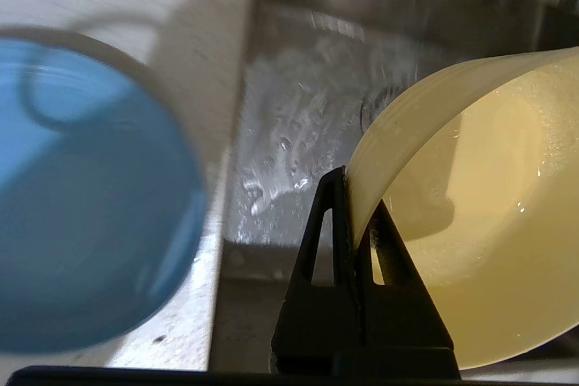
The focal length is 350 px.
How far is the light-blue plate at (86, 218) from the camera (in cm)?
24.7
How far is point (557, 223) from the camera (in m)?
0.157
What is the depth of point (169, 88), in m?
0.247
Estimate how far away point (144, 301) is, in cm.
27.0
